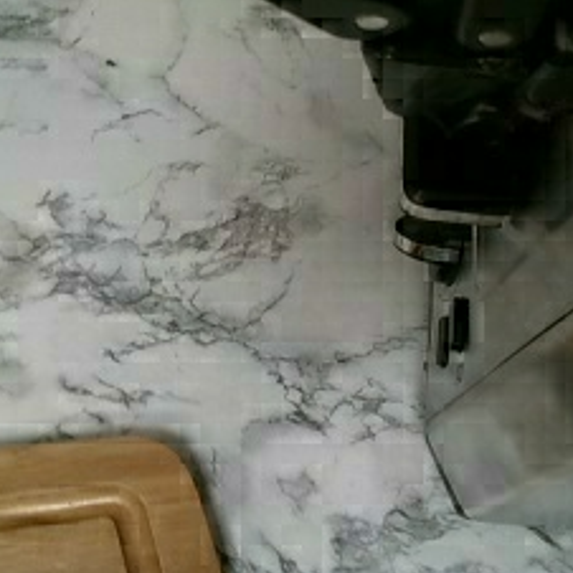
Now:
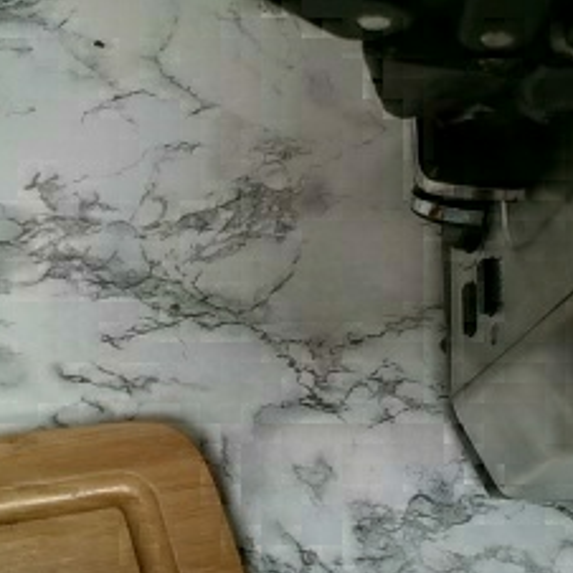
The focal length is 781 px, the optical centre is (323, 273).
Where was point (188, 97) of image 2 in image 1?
[194, 117]
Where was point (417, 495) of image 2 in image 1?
[393, 510]
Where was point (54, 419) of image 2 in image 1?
[57, 429]
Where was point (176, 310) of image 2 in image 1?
[173, 326]
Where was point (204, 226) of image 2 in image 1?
[203, 245]
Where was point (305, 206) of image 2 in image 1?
[300, 226]
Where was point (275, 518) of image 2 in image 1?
[258, 528]
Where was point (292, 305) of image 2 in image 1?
[284, 324]
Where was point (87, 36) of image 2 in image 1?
[99, 55]
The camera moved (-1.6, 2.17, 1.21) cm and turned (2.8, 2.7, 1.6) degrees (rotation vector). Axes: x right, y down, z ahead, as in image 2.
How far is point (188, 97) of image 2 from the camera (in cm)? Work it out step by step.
In image 1: (194, 117)
Lens distortion: small
With the camera's turn undone = (194, 117) rotated by (-2.8, -2.7, -1.6) degrees = (153, 159)
Disparity in y = 159 − 97 = 62 px
Pixels from centre = 159 − 273 = -114 px
Depth = (focal length × move down − pixels from centre × move ahead) / disparity = (781 × 2.17 − (-114) × 1.21) / 62 = (1694.77 − (-137.94)) / 62 = 1832.71 / 62 = 29.6 cm
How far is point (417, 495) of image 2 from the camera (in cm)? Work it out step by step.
In image 1: (393, 510)
Lens distortion: small
With the camera's turn undone = (393, 510) rotated by (-2.8, -2.7, -1.6) degrees = (364, 550)
Disparity in y = 550 − 495 = 55 px
Pixels from centre = 550 − 273 = 277 px
Depth = (focal length × move down − pixels from centre × move ahead) / disparity = (781 × 2.17 − 277 × 1.21) / 55 = (1694.77 − 335.17) / 55 = 1359.6 / 55 = 24.7 cm
